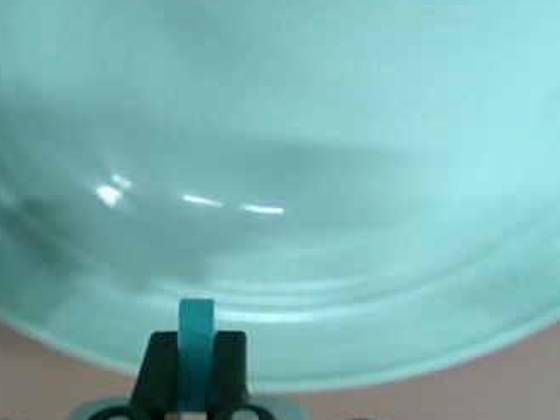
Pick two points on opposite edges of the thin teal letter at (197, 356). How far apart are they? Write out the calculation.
Physical span ≈ 2.4 cm
Endpoints: (197, 300), (197, 412)
Apparent span = 412 − 300 = 112 px
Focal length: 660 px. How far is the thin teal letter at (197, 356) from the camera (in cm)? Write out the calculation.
Depth = focal length × physical span ÷ apparent span = 660 × 2.4 ÷ 112 = 14.1 cm
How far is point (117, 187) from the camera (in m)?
0.170
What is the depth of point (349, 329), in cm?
19.4
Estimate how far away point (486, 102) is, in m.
0.159
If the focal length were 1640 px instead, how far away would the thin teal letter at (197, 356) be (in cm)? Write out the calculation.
Depth = focal length × physical span ÷ apparent span = 1640 × 2.4 ÷ 112 = 35.1 cm
